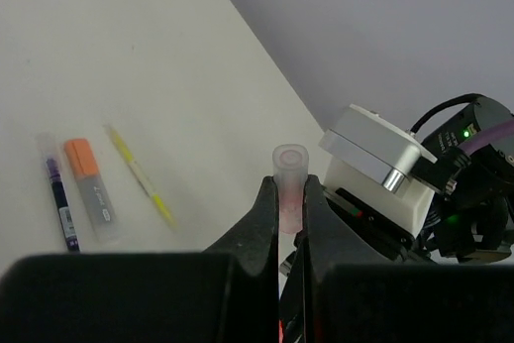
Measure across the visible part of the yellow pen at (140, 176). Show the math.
Actual size: about 14.5 cm
Endpoints: (107, 125), (174, 227)
Size in pixels = sqrt((174 - 107)^2 + (227 - 125)^2) = 122 px
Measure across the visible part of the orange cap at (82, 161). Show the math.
Actual size: about 4.1 cm
Endpoints: (74, 140), (88, 175)
Size in pixels = sqrt((88 - 74)^2 + (175 - 140)^2) = 38 px
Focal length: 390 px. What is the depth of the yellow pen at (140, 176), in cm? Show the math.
Distance = focal length * actual size / size in pixels = 390 * 14.5 / 122 = 46.4 cm
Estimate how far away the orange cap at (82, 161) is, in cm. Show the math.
Distance = focal length * actual size / size in pixels = 390 * 4.1 / 38 = 42.1 cm
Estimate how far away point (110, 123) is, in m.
0.463
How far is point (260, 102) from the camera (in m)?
0.687
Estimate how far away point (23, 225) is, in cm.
35.2
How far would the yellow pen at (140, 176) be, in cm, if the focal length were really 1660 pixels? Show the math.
Distance = focal length * actual size / size in pixels = 1660 * 14.5 / 122 = 197.3 cm
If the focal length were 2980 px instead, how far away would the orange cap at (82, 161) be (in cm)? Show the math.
Distance = focal length * actual size / size in pixels = 2980 * 4.1 / 38 = 321.5 cm
